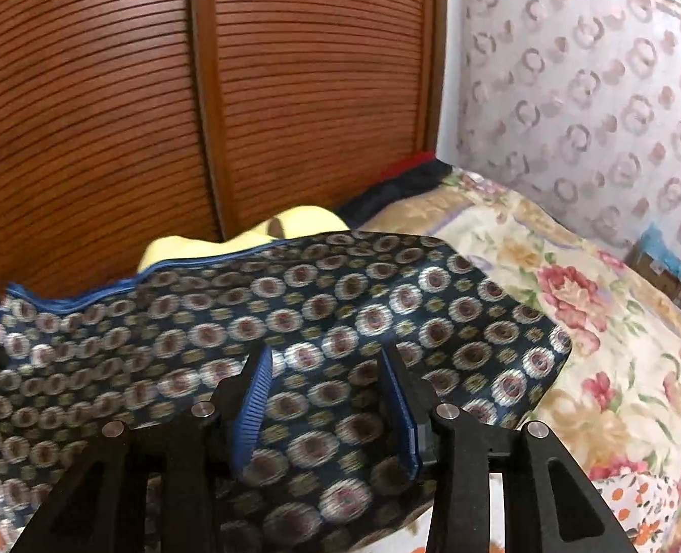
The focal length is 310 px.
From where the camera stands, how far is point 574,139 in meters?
1.17

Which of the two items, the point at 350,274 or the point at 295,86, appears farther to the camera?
the point at 295,86

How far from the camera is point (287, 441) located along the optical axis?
4.03 inches

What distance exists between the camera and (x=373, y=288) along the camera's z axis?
0.16 m

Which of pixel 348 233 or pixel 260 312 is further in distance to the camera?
pixel 348 233

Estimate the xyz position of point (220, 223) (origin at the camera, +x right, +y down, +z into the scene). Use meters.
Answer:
(-0.272, -0.120, 0.662)

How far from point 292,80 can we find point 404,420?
70.1 cm

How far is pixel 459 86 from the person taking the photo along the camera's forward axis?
1.56 m

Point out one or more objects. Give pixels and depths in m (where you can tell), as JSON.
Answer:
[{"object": "floral quilt", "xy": [594, 320]}, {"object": "shorts", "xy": [241, 320], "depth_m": 0.149}]

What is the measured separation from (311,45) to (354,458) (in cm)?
74.5

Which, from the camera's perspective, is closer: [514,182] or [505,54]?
[505,54]

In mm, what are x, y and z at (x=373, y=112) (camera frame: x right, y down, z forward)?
(96, -453, 774)

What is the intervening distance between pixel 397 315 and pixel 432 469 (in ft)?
0.29

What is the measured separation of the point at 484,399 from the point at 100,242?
2.278ft

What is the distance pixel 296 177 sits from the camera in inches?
28.75

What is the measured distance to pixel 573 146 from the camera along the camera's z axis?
119.6cm

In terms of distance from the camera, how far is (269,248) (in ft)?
0.66

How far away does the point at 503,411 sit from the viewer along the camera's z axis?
0.10 m
